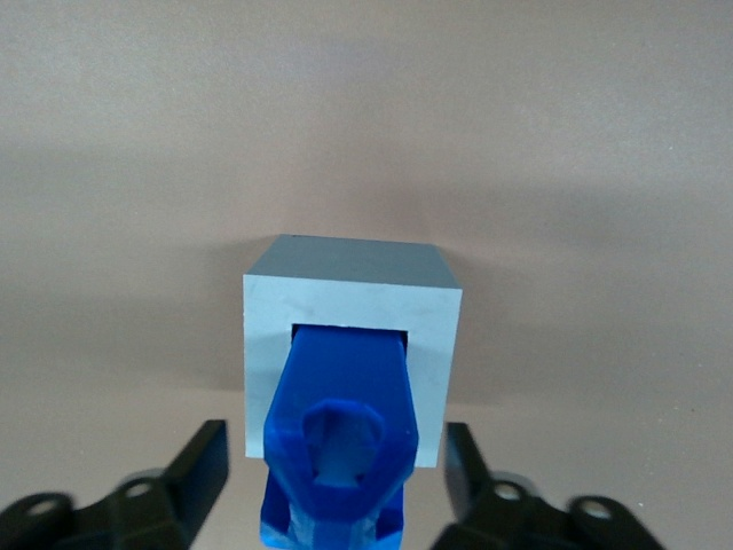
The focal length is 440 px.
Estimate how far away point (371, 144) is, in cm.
23.9
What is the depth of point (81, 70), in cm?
22.6
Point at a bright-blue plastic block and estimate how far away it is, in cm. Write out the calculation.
Pixel: (339, 424)
Edges: (264, 436), (418, 442)
Apparent size = √((418 - 264)² + (442 - 436)²) = 154 px
Actual size ≈ 4.5 cm
Distance = focal length × actual size / apparent size = 440 × 4.5 / 154 = 12.9 cm
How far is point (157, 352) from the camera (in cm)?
27.4
